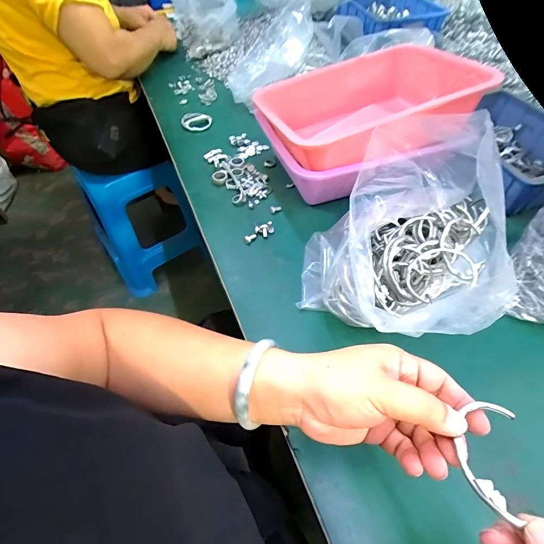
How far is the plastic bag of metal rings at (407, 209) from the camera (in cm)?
35.6
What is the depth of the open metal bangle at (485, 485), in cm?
18.7
